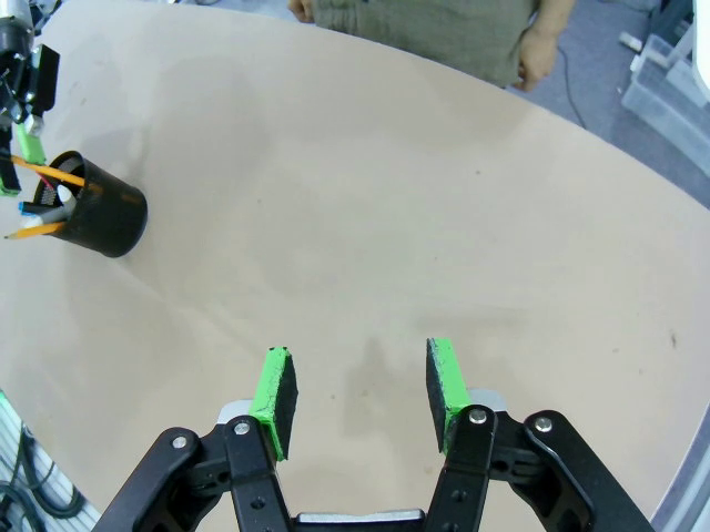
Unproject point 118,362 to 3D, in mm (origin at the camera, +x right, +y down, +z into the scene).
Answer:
(-242, 90, 354)

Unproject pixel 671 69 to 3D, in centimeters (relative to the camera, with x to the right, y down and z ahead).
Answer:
(131.0, -85.6, 113.4)

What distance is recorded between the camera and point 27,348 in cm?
37.8

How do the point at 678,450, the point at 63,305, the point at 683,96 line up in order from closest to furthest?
the point at 678,450
the point at 63,305
the point at 683,96

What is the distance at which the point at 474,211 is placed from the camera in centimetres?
32.7

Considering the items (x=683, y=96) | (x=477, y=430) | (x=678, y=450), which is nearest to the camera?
(x=477, y=430)

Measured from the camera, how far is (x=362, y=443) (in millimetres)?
308

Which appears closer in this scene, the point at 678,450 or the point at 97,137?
the point at 678,450

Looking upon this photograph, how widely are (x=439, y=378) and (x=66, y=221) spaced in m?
0.331

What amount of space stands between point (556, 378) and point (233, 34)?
497 millimetres

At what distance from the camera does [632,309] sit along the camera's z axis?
0.955 feet

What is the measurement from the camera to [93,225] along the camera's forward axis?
1.019 ft

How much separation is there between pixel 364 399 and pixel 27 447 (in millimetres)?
659

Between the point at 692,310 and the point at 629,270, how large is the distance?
3.28 inches

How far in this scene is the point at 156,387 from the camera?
34.3cm

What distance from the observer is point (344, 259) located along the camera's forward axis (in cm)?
33.7

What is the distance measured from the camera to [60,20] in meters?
0.505

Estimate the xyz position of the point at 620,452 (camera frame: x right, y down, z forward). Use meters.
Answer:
(0.229, 0.154, 0.271)

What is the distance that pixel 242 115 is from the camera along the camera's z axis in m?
0.380

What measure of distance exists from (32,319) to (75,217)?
21.5 cm

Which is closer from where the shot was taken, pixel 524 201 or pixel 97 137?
pixel 524 201

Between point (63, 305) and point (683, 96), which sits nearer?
point (63, 305)

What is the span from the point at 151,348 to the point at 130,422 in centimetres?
8.3
